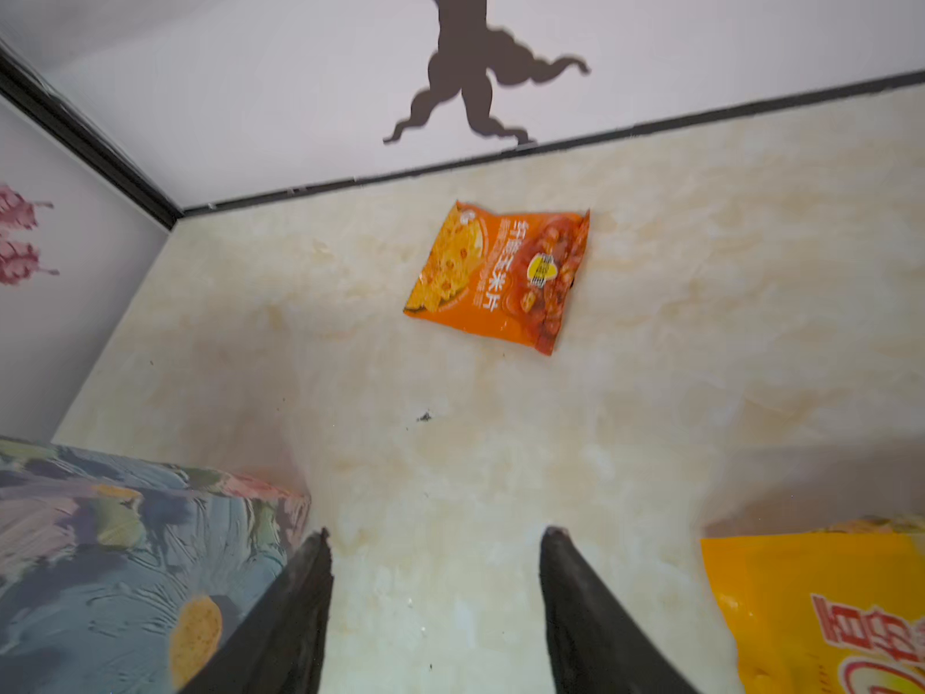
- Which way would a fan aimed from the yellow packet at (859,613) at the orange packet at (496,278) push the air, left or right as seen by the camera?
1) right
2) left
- 2
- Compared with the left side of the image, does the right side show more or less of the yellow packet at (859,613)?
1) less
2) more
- 2
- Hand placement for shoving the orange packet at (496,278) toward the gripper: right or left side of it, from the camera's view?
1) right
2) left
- 1
